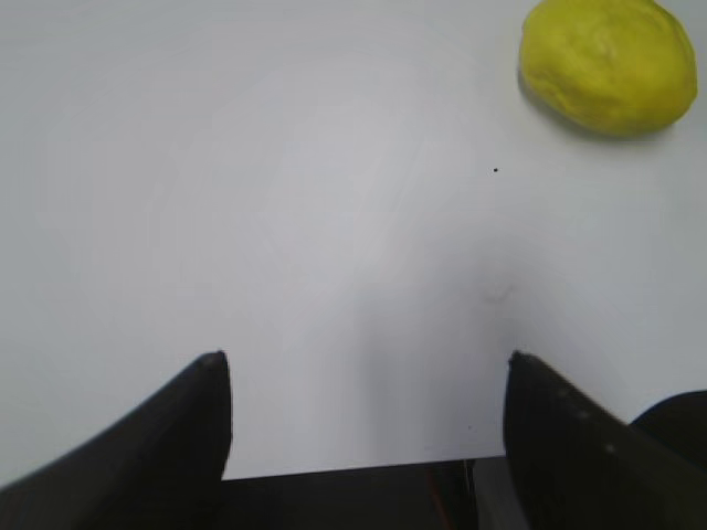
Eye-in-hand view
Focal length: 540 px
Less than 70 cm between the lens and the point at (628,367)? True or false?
True.

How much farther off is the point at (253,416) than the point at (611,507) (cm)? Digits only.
23.2

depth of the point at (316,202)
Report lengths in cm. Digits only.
30.7

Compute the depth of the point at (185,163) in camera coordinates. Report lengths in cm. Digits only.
31.6

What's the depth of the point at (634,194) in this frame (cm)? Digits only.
28.9

